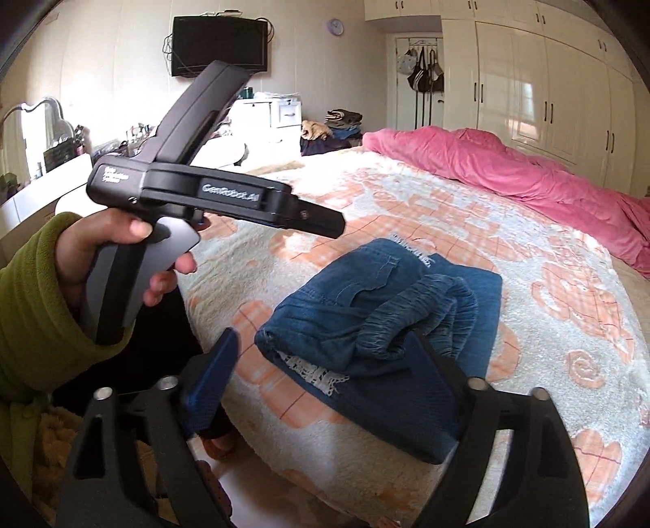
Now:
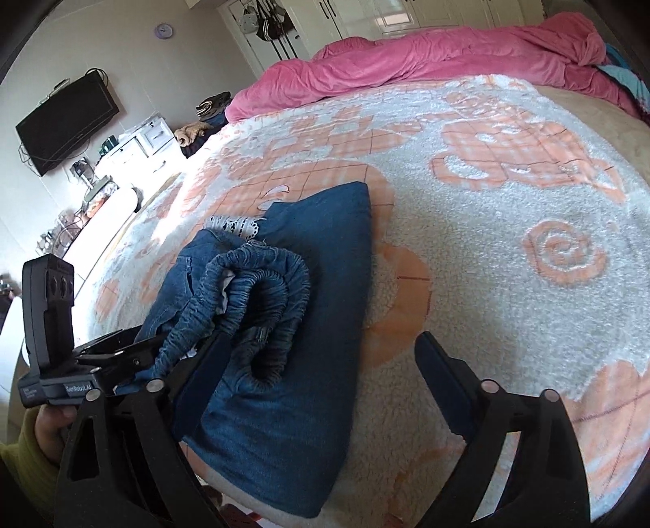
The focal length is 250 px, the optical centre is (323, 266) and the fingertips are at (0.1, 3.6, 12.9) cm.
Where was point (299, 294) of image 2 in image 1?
[468, 323]
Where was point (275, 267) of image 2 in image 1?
[461, 300]
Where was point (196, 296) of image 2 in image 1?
[420, 290]
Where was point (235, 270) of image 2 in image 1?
[450, 289]
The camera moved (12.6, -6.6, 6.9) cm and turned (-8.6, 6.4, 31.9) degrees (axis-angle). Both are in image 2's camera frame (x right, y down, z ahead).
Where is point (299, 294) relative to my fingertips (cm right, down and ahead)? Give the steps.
Match in image 1: (468, 323)
Lens distortion: too large to triangulate
Depth: about 14.9 cm
Right of the camera = (x - centre x) * depth / focal length = (299 - 323) * 14.9 / 250 = -1.4 cm
Down from the camera = (y - centre y) * depth / focal length = (294 - 266) * 14.9 / 250 = 1.7 cm
Offset = (right, down, depth) - fingertips = (-1.4, 1.7, 14.9) - (0.1, 3.6, 12.9) = (-1.5, -1.9, 2.0) cm
Between the fingers? no
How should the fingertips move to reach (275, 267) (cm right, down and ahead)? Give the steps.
Match in image 1: (461, 300)
Lens distortion: too large to triangulate
Depth: about 14.9 cm
Right of the camera = (x - centre x) * depth / focal length = (275 - 323) * 14.9 / 250 = -2.9 cm
Down from the camera = (y - centre y) * depth / focal length = (267 - 266) * 14.9 / 250 = 0.1 cm
Offset = (right, down, depth) - fingertips = (-2.9, 0.1, 14.9) - (0.1, 3.6, 12.9) = (-3.0, -3.5, 2.0) cm
Between the fingers? no
